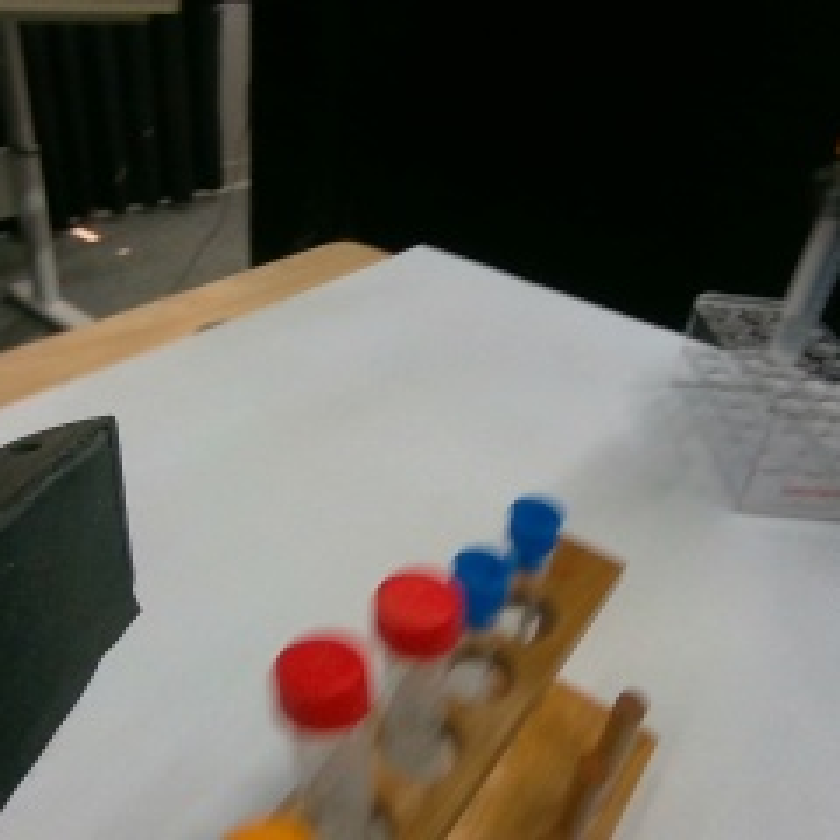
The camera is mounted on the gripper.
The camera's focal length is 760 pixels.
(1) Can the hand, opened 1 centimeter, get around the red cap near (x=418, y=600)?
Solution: no
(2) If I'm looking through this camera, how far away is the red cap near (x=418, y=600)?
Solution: roughly 17.6 centimeters
